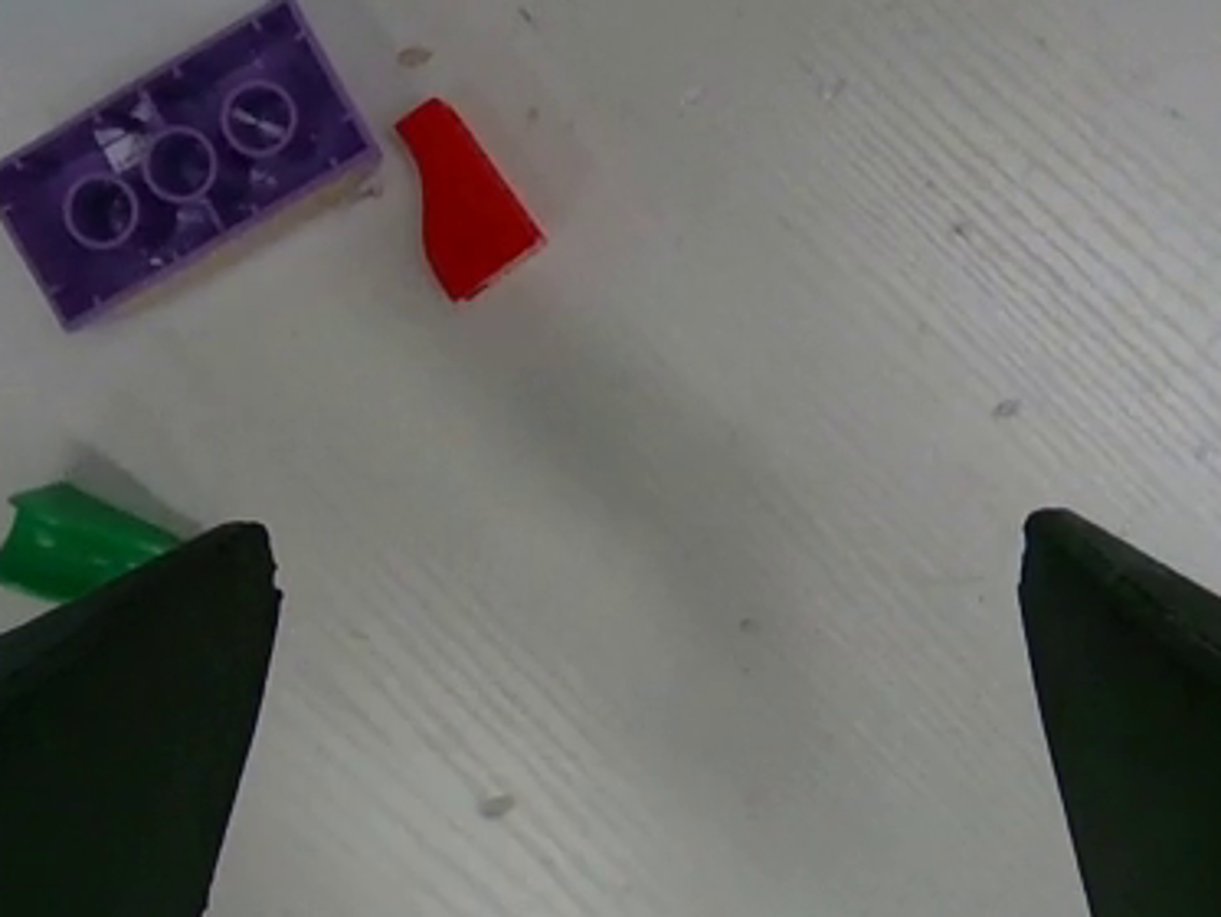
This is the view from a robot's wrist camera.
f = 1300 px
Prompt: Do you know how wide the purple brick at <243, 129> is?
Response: About 1.2 inches

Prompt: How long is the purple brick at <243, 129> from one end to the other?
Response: About 2.5 inches

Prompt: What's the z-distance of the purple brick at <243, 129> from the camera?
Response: About 8.8 inches

